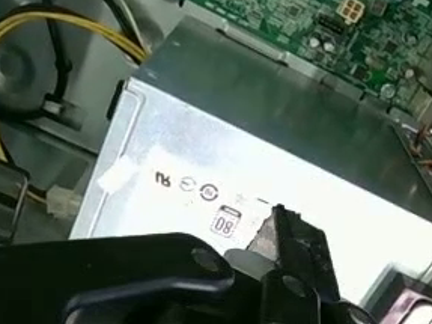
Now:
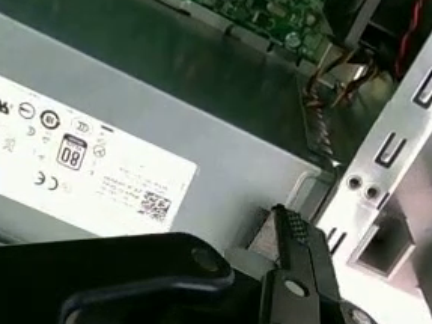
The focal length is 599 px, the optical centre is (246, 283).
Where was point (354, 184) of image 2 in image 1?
out of view
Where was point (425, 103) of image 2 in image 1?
out of view
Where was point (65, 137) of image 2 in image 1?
[221, 208]
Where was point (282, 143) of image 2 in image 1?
[423, 213]
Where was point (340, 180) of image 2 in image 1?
out of view
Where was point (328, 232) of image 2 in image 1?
out of view
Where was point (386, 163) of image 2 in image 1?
out of view
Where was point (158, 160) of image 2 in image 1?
hidden
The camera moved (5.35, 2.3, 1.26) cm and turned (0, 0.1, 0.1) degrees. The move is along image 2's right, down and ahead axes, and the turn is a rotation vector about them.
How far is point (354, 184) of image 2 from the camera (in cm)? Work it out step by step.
In image 1: out of view, so can't triangulate
Estimated depth ≈ 19.8 cm
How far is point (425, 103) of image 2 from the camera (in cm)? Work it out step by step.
In image 1: out of view, so can't triangulate
Estimated depth ≈ 18.2 cm
